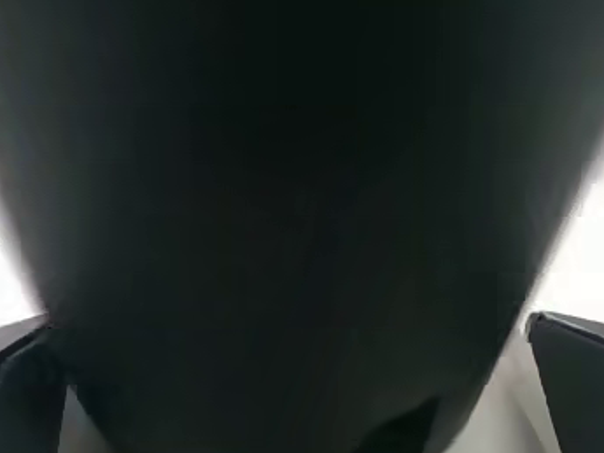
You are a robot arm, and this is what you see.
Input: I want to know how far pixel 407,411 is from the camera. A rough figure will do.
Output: 3 inches.
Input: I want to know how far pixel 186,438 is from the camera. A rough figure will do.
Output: 3 inches.
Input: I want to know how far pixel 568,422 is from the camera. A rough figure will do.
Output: 3 inches.
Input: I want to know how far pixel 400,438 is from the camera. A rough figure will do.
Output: 3 inches.
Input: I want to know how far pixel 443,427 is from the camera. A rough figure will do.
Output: 4 inches.
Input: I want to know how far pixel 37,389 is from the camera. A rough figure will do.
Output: 3 inches.
